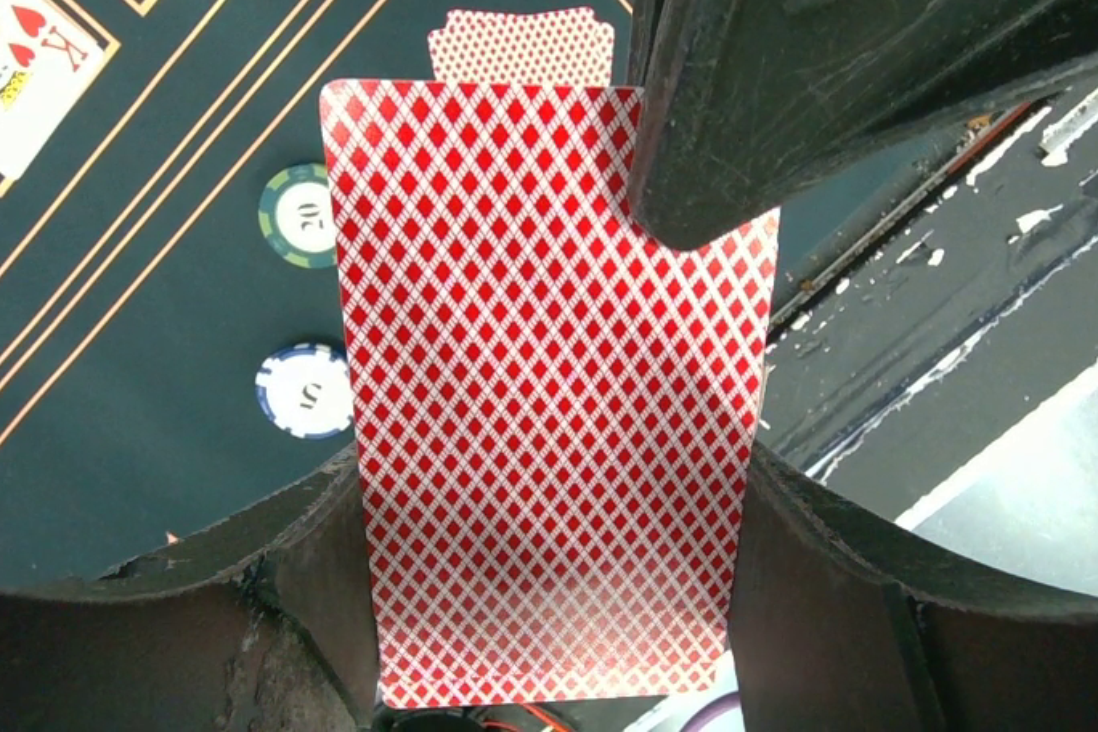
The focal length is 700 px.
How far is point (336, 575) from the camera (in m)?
0.092
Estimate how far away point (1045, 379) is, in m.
0.324
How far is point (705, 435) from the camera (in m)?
0.110
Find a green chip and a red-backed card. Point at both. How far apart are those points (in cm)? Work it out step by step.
Green chip: pixel (297, 227), depth ~ 27.0 cm
Red-backed card: pixel (557, 339), depth ~ 10.1 cm
Difference in the image plane ~ 11.4 cm
Depth difference = 27.0 - 10.1 = 16.9 cm
Distance = sqrt(difference in the image plane**2 + depth difference**2) = sqrt(11.4**2 + 16.9**2) = 20.4 cm
